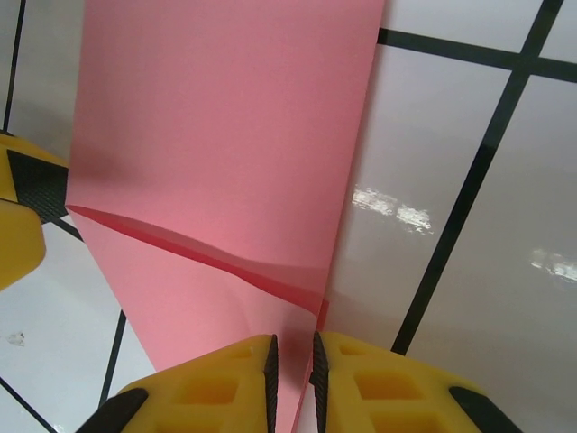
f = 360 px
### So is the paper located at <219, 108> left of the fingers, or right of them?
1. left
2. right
1

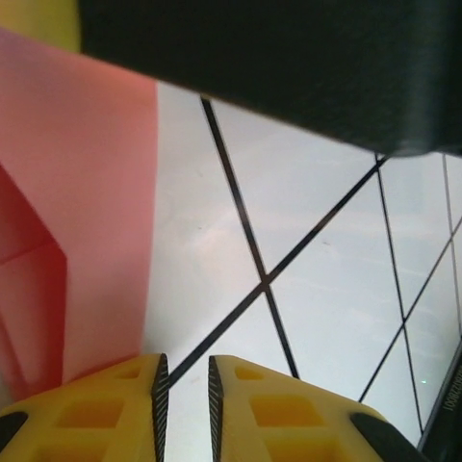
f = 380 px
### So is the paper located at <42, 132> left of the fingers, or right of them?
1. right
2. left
2

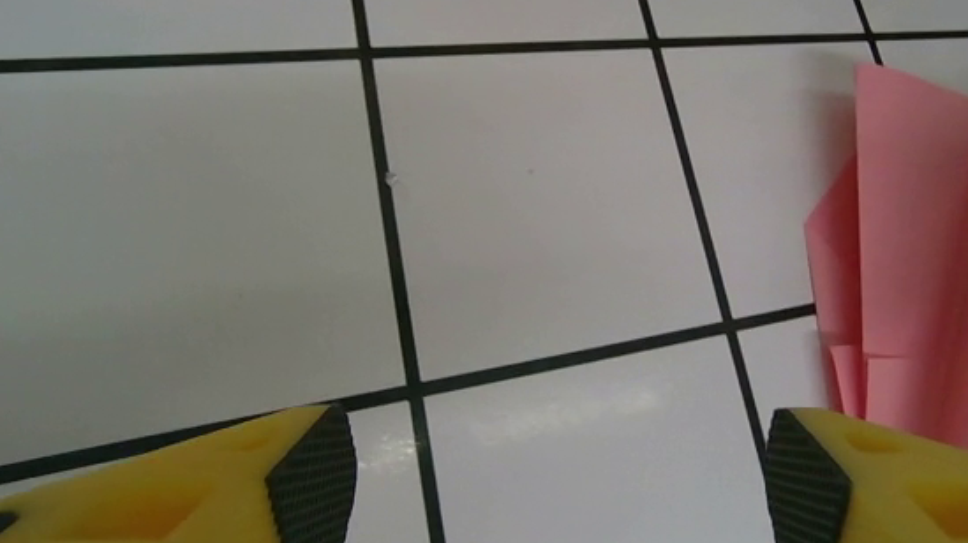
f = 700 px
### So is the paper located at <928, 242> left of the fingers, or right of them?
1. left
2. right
2

